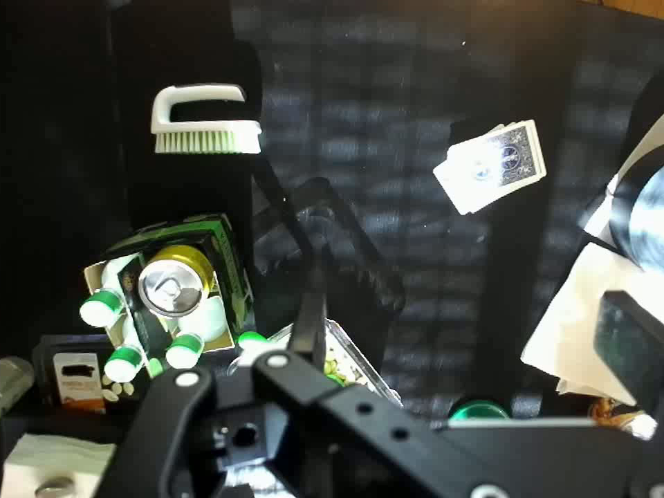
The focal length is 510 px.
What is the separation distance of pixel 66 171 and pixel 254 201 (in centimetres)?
20.1

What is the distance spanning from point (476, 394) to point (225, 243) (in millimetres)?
367

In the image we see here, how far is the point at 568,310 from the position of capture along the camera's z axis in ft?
1.931

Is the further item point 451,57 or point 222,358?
point 222,358

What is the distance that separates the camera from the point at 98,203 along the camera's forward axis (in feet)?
1.900

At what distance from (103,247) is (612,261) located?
586 mm

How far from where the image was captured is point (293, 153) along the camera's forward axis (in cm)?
55.3

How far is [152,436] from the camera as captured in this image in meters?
0.093

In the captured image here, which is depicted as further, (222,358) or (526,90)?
(222,358)

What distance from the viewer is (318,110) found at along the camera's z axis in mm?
538

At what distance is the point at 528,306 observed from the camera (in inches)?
23.58

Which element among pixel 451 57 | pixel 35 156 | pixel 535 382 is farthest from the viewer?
pixel 535 382

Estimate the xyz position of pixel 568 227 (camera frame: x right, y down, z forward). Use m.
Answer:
(0.273, -0.025, 0.567)

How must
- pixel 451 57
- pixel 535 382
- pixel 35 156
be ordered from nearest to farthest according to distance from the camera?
pixel 451 57
pixel 35 156
pixel 535 382

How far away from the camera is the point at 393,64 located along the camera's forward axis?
0.521m

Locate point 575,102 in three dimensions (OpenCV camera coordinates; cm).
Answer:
(25.9, -15.6, 52.5)

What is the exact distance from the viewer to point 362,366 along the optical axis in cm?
59.0

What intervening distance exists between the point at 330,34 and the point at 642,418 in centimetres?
59.6

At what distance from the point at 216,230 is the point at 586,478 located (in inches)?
18.33

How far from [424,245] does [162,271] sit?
28.7cm

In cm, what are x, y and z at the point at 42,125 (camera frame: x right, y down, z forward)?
(-30.1, -12.9, 55.5)

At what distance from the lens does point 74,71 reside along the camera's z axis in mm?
537

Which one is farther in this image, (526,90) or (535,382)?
(535,382)
